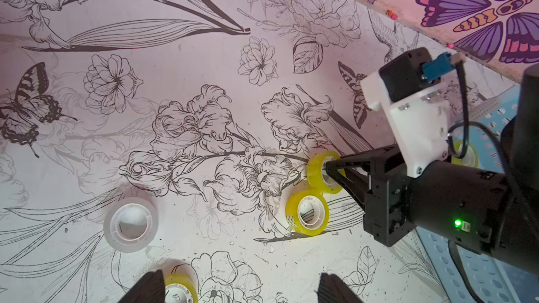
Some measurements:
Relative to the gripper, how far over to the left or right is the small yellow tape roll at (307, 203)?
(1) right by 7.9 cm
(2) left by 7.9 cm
(1)
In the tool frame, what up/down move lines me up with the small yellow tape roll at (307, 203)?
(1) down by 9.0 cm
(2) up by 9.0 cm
(1)
